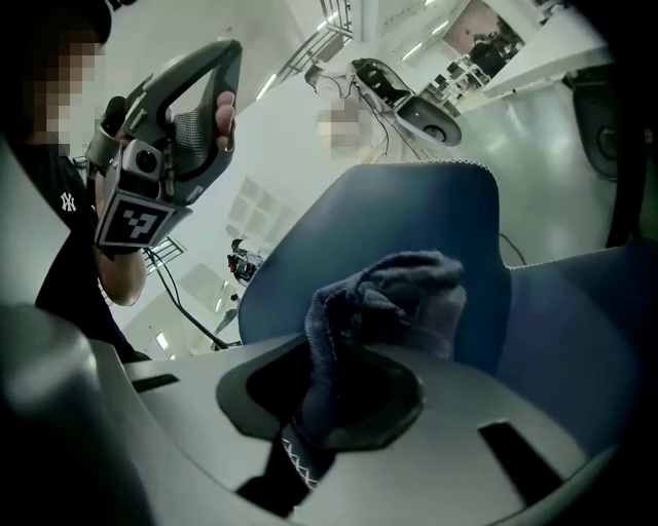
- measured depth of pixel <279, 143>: 1.60 m
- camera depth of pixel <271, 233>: 2.07 m
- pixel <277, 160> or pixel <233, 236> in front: Pixel <277, 160>
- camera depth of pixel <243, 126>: 1.55 m
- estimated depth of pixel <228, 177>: 1.83 m
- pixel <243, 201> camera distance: 1.92 m
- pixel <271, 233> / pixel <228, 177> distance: 1.05 m
